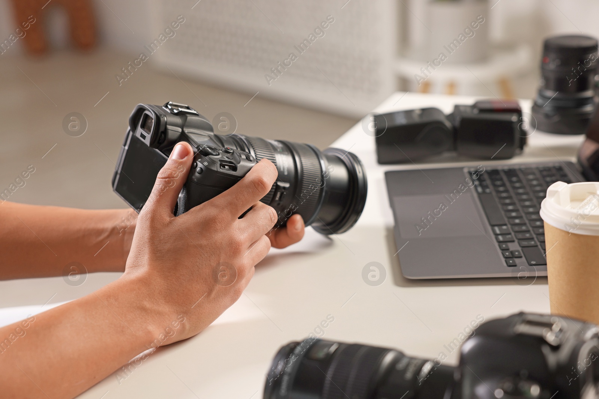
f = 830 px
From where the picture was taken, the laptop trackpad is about 75.4 cm away.
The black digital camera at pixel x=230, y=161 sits 65.0 cm from the camera.
